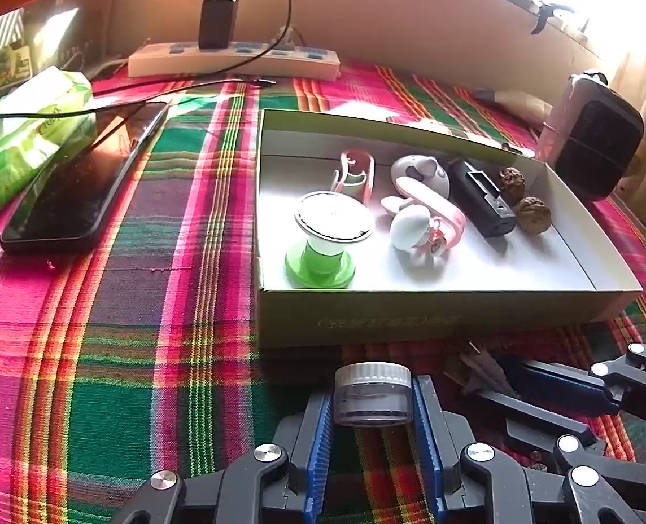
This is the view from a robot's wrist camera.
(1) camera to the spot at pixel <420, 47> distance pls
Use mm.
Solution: approximately 476 mm
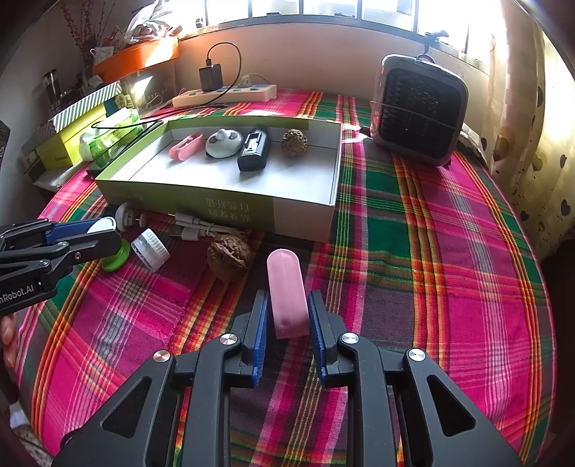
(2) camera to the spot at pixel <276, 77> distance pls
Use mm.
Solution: approximately 460 mm
